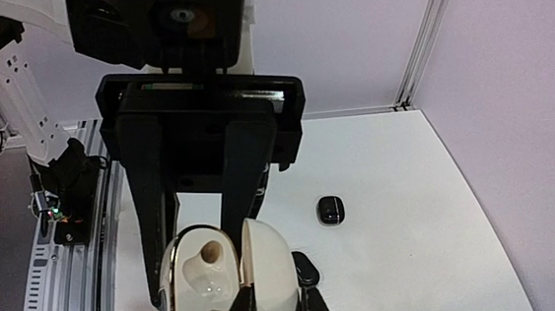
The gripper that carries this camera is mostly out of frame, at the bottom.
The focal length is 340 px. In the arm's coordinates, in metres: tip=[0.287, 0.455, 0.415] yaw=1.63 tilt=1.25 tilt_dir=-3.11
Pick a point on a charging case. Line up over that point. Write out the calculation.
Charging case: pixel (204, 276)
Where the gripper would land: (278, 300)
Error right in the image ~ -0.023 m
Error up in the image ~ 0.007 m
Image right, in the arm's axes = (cos(yaw), sin(yaw)) = (cos(1.63), sin(1.63)) = (-0.059, 0.998)
Image up, in the arm's axes = (-sin(yaw), cos(yaw)) = (-0.998, -0.059)
Move = error right * image right + error up * image up = -0.023 * (-0.059, 0.998) + 0.007 * (-0.998, -0.059) = (-0.006, -0.023) m
Goal = tip + move = (0.287, 0.455) + (-0.006, -0.023) = (0.281, 0.432) m
Distance to move = sqrt((-0.006)**2 + (-0.023)**2) = 0.024 m
Lined up to begin with (within 0.02 m)? 0.024 >= 0.02, so no
